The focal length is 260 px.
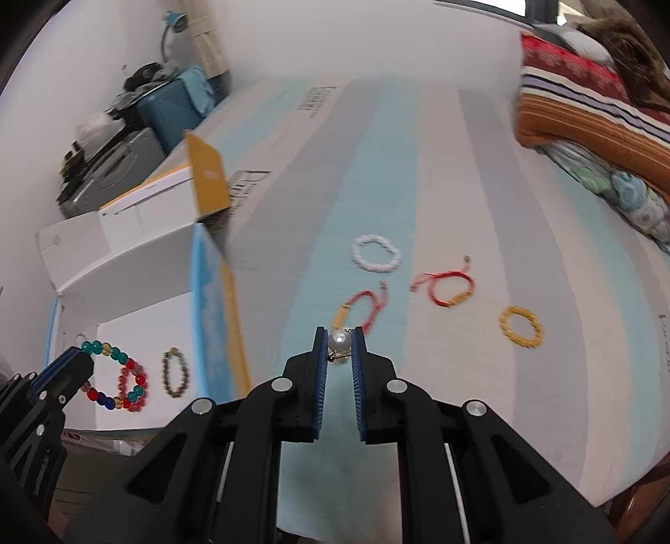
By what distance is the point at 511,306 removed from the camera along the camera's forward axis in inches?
11.87

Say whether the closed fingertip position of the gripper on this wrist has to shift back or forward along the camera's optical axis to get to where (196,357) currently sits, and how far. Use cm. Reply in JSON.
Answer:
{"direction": "forward", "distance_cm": 5.4}

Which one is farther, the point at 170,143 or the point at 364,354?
the point at 170,143

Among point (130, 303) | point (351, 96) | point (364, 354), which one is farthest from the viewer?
point (351, 96)

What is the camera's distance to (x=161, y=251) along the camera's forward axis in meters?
0.284

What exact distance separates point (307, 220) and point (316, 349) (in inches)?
13.98

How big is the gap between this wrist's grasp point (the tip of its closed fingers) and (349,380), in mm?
170

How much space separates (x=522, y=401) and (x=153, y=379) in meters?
0.499

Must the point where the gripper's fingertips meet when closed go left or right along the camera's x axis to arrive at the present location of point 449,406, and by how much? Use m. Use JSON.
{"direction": "right", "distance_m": 0.034}

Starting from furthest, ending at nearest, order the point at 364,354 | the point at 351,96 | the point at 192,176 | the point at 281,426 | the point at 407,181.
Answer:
1. the point at 351,96
2. the point at 407,181
3. the point at 192,176
4. the point at 364,354
5. the point at 281,426

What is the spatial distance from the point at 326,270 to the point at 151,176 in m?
0.725

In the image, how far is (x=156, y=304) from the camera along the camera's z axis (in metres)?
0.348

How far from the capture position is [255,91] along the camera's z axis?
877mm

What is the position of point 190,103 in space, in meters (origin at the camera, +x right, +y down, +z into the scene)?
(-0.654, -0.730, 0.788)

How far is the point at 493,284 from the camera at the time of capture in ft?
1.079

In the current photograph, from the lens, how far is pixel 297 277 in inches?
14.28

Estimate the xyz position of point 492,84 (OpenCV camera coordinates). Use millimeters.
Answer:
(635, -797, 732)

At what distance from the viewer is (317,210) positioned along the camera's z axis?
0.448 m

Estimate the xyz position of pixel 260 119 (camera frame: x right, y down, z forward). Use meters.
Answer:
(-0.282, -0.529, 0.744)

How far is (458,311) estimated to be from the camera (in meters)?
0.311

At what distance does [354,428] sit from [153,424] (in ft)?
0.910

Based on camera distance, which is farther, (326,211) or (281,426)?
(326,211)

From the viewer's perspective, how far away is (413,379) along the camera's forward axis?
269 millimetres

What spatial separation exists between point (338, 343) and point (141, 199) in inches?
22.18

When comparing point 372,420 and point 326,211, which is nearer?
point 372,420

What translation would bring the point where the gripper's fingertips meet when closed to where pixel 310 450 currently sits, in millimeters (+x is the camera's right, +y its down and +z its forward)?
(-36, 159, 104)

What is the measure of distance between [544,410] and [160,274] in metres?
0.561
